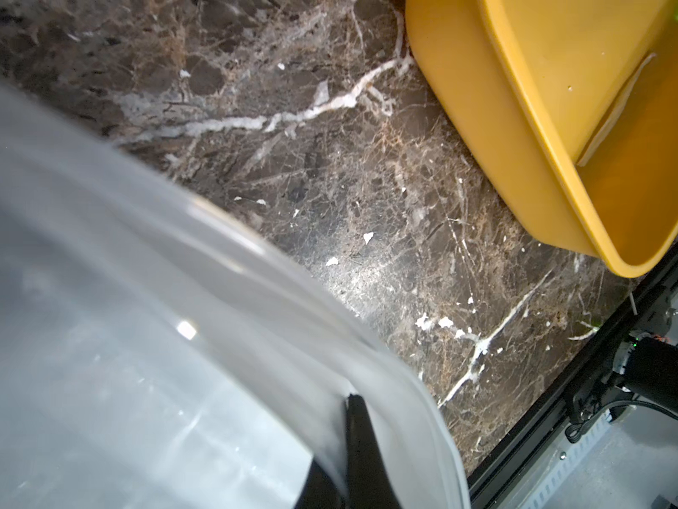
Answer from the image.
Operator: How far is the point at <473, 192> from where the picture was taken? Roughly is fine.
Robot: I'd say 214 mm.
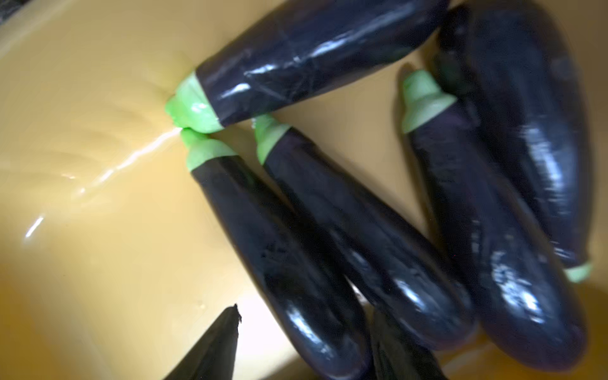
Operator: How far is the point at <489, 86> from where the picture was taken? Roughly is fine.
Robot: I'd say 101 mm.
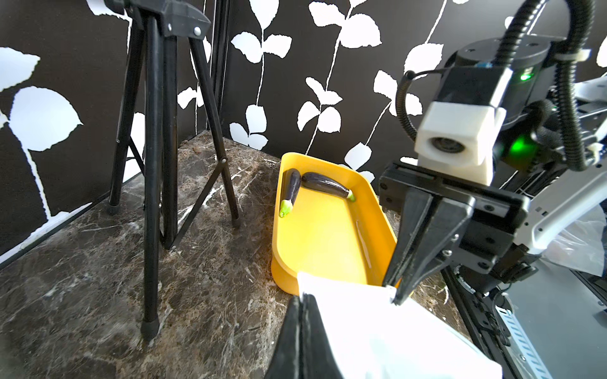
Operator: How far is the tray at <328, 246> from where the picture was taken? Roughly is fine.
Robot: I'd say 456 mm.
